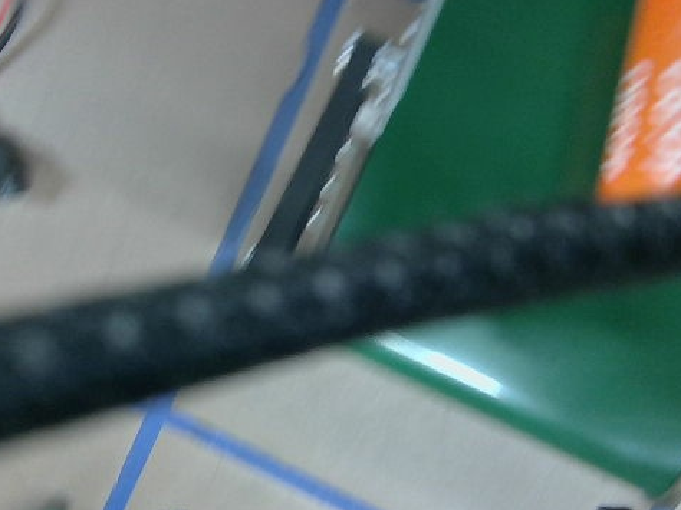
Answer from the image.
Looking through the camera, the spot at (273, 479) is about 330 mm away.
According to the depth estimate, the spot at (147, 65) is 318 mm from the camera.
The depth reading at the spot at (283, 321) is 158 mm.
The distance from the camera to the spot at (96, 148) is 323 mm.
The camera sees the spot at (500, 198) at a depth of 236 mm.
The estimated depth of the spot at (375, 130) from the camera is 244 mm.
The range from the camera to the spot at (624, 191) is 213 mm.
